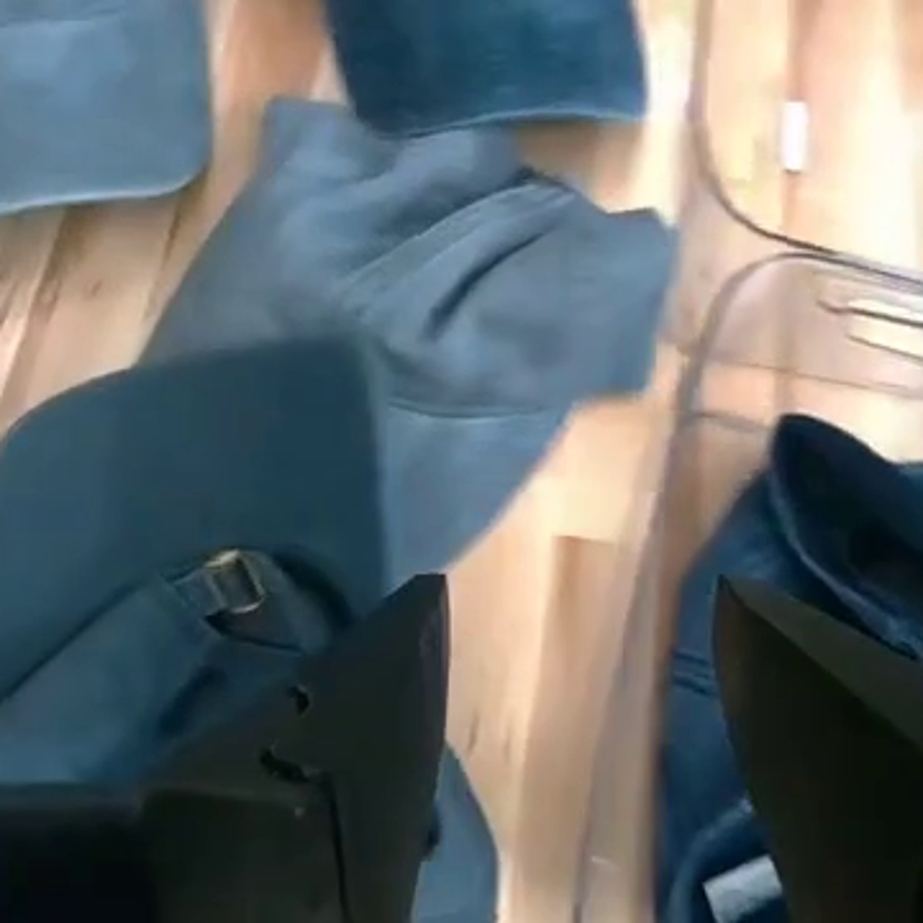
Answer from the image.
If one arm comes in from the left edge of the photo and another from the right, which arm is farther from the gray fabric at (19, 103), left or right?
right
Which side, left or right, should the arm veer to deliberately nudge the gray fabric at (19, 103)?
left
